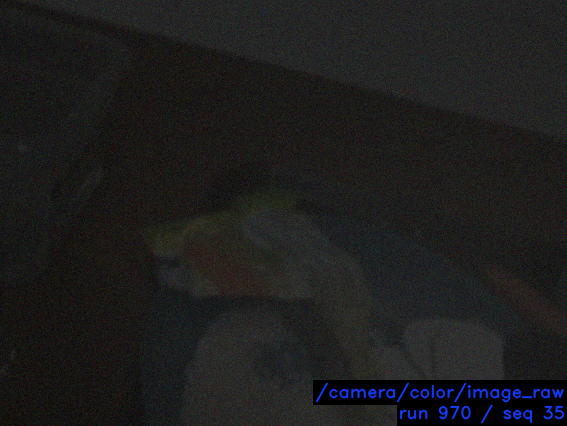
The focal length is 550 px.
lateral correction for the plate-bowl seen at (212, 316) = Left.
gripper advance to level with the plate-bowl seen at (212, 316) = 0.148 meters.
